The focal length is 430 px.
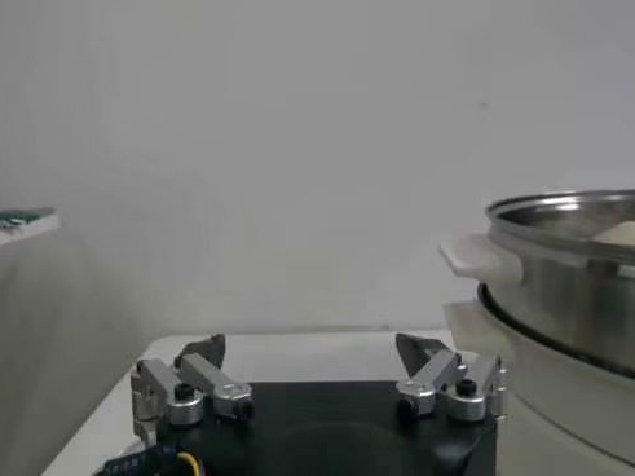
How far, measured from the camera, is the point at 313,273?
2.130 feet

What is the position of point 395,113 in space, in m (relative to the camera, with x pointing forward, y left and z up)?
(0.606, -0.107, 0.173)

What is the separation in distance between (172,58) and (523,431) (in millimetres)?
591

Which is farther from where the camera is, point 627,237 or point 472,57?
point 472,57

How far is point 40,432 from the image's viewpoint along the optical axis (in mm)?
704

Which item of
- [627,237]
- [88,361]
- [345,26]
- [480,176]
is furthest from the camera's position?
[88,361]

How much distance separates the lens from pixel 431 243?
64.2 cm

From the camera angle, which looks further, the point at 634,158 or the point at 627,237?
the point at 634,158

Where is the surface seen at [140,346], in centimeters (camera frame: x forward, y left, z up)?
(67.2, 28.9, -17.6)

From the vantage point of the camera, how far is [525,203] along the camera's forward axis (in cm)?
41.7

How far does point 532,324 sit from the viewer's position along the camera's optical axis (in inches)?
11.35

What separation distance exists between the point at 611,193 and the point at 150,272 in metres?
0.595

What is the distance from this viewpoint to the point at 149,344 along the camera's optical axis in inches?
26.40

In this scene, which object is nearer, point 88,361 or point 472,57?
point 472,57

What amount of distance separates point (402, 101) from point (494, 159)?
15.4 cm

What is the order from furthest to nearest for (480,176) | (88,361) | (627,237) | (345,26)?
1. (88,361)
2. (480,176)
3. (345,26)
4. (627,237)

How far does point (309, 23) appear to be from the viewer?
58.1 cm

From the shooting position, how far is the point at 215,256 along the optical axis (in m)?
0.644

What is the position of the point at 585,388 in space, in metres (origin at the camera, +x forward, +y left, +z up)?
(0.259, -0.156, -0.088)

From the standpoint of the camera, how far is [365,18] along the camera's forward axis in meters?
0.580

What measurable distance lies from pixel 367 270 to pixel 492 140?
0.252 m

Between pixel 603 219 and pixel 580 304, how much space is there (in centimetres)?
22.1

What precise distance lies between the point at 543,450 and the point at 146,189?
567 millimetres
